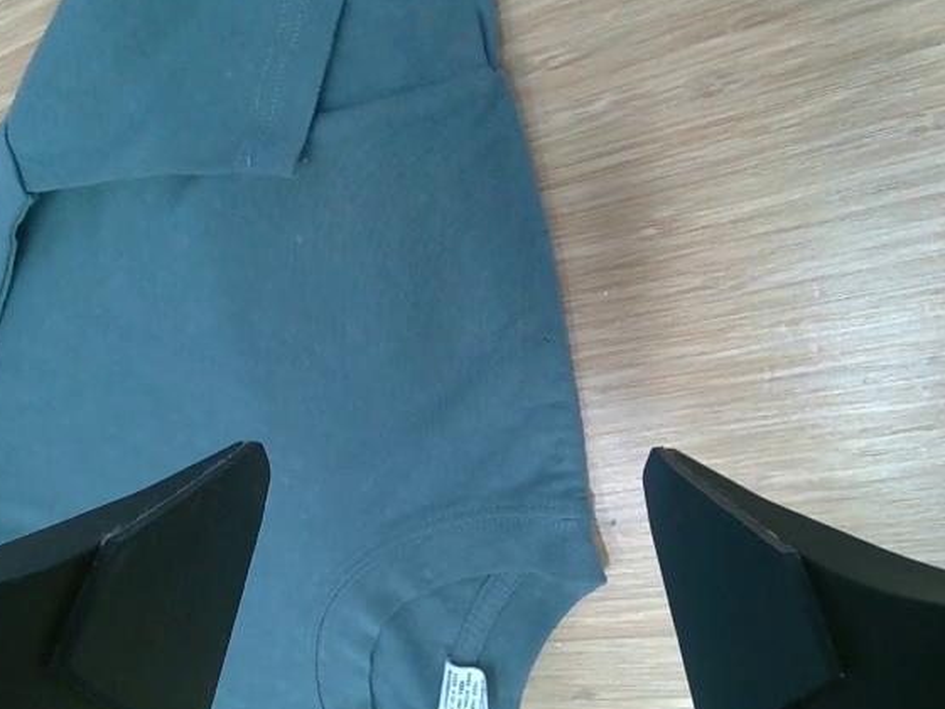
**Question:** After a 90mm push forward along its pointing axis, is the end effector still shy of the folded sleeve at (172, 80)?
A) Yes
B) No
**Answer:** A

**Question:** In 3D, how far are the fingertips from the round neckline at (427, 544)?
A) 125mm
B) 69mm
C) 412mm
D) 227mm
**Answer:** A

**Question:** What's the horizontal offset of the folded sleeve at (172, 80) from the tool tip in this view?
A) right by 102mm
B) left by 102mm
**Answer:** B

